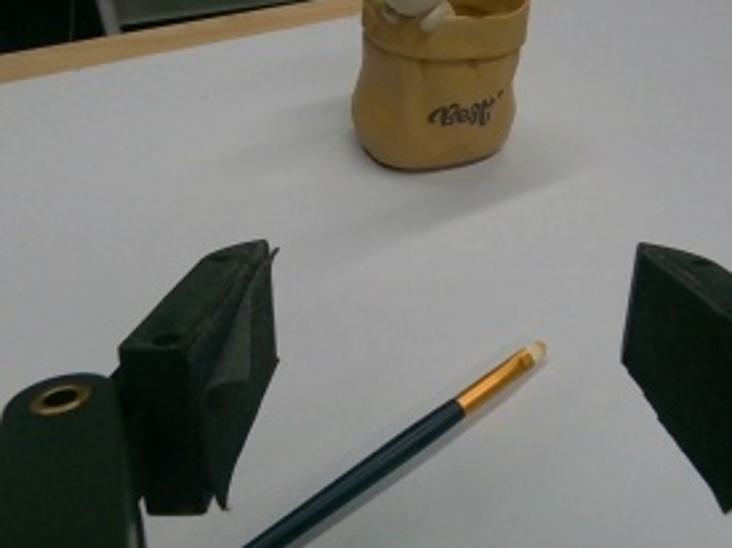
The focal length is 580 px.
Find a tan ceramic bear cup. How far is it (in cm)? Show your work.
Position in the image: (435, 99)
Edges: (362, 61), (513, 79)
Apparent size = sqrt((513 - 362)**2 + (79 - 61)**2) = 152 px
Real size ~ 7.2 cm
Depth = focal length * real size / apparent size = 580 * 7.2 / 152 = 27.5 cm
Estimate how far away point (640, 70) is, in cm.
40.3
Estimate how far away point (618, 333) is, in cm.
22.1
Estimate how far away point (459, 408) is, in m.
0.185
